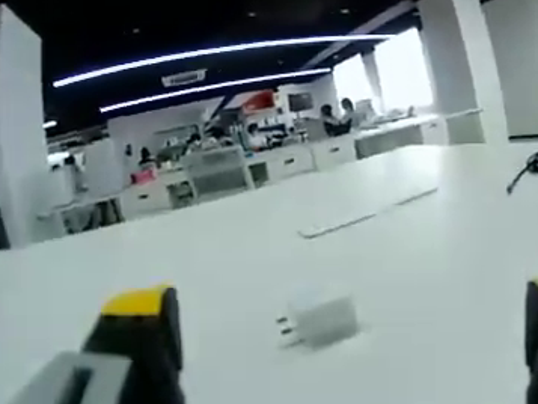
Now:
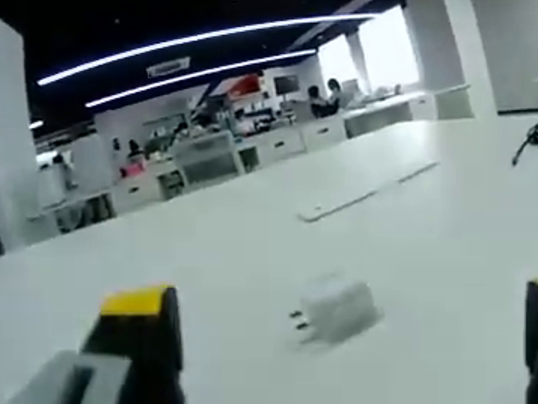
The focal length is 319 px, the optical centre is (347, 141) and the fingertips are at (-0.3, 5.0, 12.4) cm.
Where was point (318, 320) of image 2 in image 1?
[303, 326]
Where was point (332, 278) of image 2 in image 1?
[324, 291]
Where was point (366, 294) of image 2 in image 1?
[351, 307]
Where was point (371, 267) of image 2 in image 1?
[361, 283]
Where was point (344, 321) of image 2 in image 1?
[328, 329]
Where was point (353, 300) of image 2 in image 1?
[339, 311]
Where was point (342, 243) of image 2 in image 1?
[337, 260]
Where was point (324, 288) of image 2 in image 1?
[313, 299]
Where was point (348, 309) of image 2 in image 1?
[333, 319]
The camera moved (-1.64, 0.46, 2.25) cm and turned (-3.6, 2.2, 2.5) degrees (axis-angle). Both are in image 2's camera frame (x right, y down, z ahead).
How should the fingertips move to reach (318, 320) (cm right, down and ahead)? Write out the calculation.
Match in image 1: (303, 326)
Lens distortion: too large to triangulate
Depth by eye ≈ 20.8 cm
Right of the camera ≈ -2.2 cm
Down from the camera ≈ 13.2 cm
From the fingertips = (right, down, depth) - fingertips = (-2.2, 13.2, 20.8) - (-0.3, 5.0, 12.4) = (-1.9, 8.2, 8.4) cm
Between the fingers? no
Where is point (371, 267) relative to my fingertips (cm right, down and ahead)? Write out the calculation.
Match in image 1: (361, 283)
Lens distortion: small
With the camera's turn undone = (361, 283) rotated by (3.6, -2.2, -2.5) degrees = (354, 259)
Parallax in x = 354 - 371 = -17 px
Pixels from centre = 354 - 347 = 7 px
Depth = (focal length · move right - pixels from centre · move ahead) / parallax = (319 · (-1.64) - 7 · 2.25) / (-17) = (-523.16 - 15.75) / (-17) = -538.91 / (-17) = 31.7 cm
Right of the camera ≈ 2.5 cm
Down from the camera ≈ 13.3 cm
From the fingertips = (right, down, depth) - fingertips = (2.5, 13.3, 31.7) - (-0.3, 5.0, 12.4) = (2.8, 8.3, 19.3) cm
Between the fingers? no
